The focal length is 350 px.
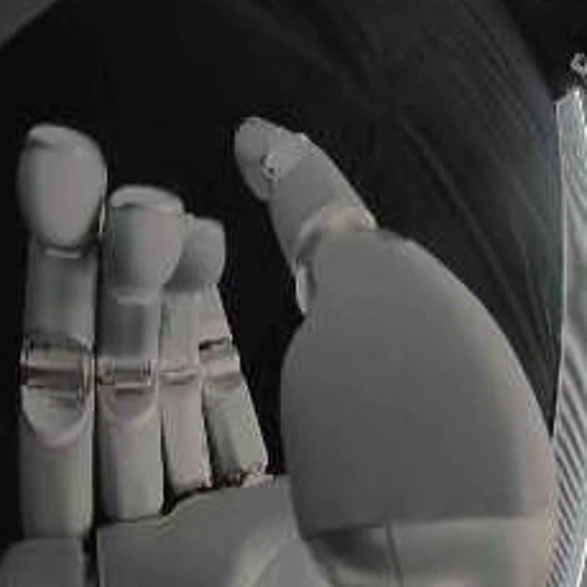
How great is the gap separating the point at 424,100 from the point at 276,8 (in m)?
0.598

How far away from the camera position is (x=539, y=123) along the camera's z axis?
186.0 centimetres

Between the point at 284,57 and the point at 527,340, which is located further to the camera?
the point at 527,340

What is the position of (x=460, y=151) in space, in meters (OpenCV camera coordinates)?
(0.642, -0.427, 1.190)

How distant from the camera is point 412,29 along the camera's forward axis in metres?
1.173

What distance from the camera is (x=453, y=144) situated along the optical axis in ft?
3.838

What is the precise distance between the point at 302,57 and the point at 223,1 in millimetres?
242

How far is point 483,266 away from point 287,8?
0.949m

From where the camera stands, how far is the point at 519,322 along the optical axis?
1.231 metres

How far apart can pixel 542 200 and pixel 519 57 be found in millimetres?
985

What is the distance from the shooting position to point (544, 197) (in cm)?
164.8

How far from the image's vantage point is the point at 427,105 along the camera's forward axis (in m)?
1.123

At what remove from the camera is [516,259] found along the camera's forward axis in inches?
51.33

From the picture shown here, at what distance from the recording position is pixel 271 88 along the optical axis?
0.778 metres

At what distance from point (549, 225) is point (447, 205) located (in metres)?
1.061

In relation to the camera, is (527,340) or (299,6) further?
(527,340)

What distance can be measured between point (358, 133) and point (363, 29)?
1.204ft

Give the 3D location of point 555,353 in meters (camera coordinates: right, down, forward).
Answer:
(1.264, 0.236, 1.391)

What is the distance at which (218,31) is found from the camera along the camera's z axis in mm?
717

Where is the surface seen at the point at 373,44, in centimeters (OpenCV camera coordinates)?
(27.6, -66.1, 102.0)
